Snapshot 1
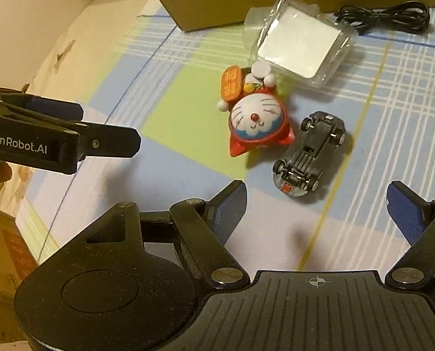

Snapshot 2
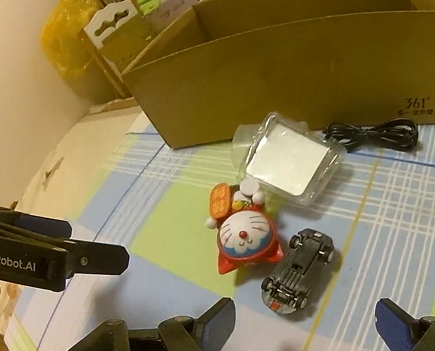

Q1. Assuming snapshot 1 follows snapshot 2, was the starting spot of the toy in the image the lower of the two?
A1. yes

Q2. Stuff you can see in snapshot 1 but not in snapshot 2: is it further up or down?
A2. down

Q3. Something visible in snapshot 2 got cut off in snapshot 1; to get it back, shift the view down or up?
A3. up

